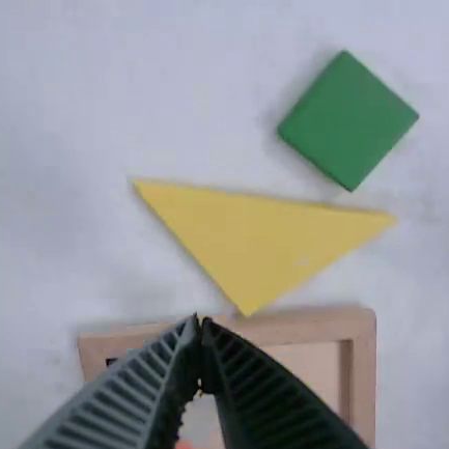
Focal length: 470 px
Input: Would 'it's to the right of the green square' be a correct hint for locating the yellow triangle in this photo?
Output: no
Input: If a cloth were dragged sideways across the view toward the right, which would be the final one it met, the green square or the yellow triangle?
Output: the green square
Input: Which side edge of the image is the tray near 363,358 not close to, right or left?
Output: left
